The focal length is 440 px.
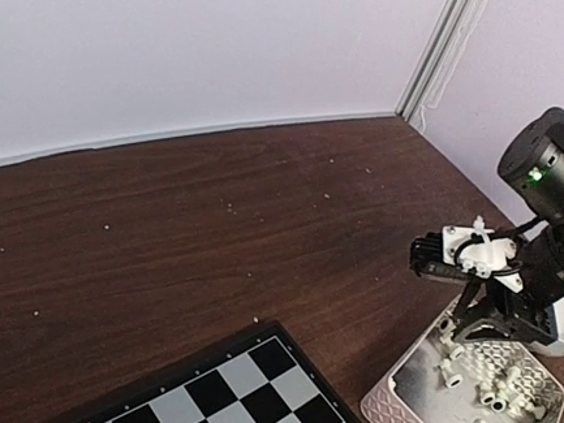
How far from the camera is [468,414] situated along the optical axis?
1.248ft

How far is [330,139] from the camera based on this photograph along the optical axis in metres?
0.685

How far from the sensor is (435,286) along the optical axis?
0.504m

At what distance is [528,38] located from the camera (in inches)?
25.53

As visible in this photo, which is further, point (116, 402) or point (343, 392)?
point (343, 392)

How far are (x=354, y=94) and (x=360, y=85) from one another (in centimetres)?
2.0

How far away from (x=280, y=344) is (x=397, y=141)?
50.0 cm

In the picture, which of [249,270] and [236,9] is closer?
[249,270]

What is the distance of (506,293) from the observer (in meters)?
0.325

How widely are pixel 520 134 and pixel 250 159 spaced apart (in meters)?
0.358

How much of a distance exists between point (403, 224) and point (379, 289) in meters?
0.135

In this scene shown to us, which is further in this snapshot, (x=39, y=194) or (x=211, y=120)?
(x=211, y=120)

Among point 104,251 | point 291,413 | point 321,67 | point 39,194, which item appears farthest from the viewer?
point 321,67

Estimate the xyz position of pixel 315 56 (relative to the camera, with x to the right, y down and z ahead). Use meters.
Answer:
(0.055, -0.244, 0.662)

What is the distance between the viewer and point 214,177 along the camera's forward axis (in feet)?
1.743

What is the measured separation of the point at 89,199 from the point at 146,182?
0.237ft

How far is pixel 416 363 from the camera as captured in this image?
16.12 inches

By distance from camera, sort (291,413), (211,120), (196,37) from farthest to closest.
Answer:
(211,120), (196,37), (291,413)

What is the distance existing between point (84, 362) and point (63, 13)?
358mm

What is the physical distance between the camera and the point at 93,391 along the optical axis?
0.299 meters

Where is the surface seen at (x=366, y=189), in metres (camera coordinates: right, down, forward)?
(0.119, -0.031, 0.609)

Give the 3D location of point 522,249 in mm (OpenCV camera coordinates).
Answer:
(205, 29, 335)

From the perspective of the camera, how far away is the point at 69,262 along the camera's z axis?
379mm
